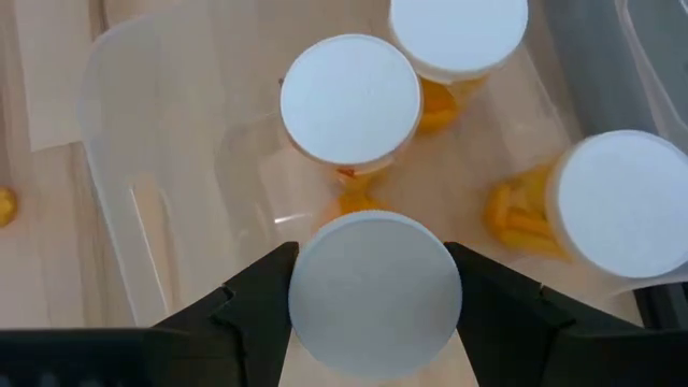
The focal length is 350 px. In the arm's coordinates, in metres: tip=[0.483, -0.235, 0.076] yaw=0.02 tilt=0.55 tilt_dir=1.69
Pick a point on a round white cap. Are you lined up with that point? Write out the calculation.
Round white cap: pixel (617, 189)
Spot straight below the gripper: (377, 254)
Error right in the picture: about 0.070 m
Error up in the picture: about 0.020 m
Picture right, in the arm's axes = (cos(yaw), sin(yaw)) = (cos(0.02), sin(0.02)) = (1.000, 0.020)
Picture up, in the arm's axes = (-sin(yaw), cos(yaw)) = (-0.020, 1.000)
Move = error right * picture right + error up * picture up = 0.070 * (1.000, 0.020) + 0.020 * (-0.020, 1.000) = (0.070, 0.021) m
New position = tip + move = (0.483, -0.235) + (0.070, 0.021) = (0.553, -0.214) m
Length of the move = sqrt(0.070^2 + 0.021^2) = 0.073 m
Lined up (within 0.02 m)? 0.073 >= 0.02, so no
